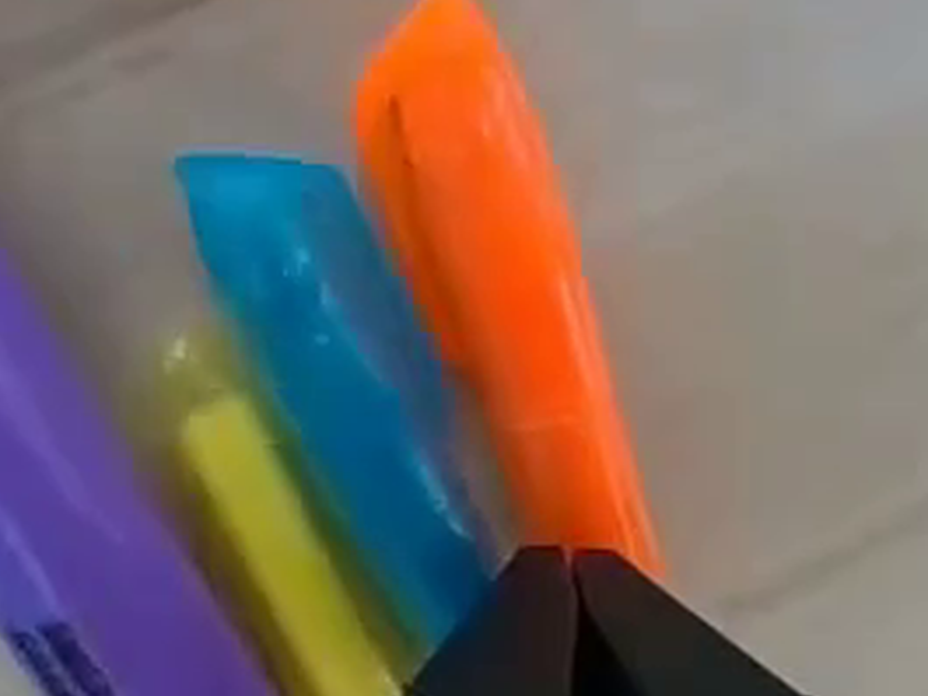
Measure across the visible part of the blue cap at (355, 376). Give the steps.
True span ≈ 1.5 cm
Edge pixels: (281, 415), (427, 339)
Apparent span = √((427 - 281)² + (415 - 339)²) = 165 px
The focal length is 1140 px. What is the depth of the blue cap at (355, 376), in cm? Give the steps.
Depth = focal length · true span / apparent span = 1140 · 1.5 / 165 = 10.4 cm
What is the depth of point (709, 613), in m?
0.12
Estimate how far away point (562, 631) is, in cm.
8.5
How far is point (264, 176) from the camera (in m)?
0.10
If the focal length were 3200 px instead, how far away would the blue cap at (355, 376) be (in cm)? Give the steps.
Depth = focal length · true span / apparent span = 3200 · 1.5 / 165 = 29.1 cm
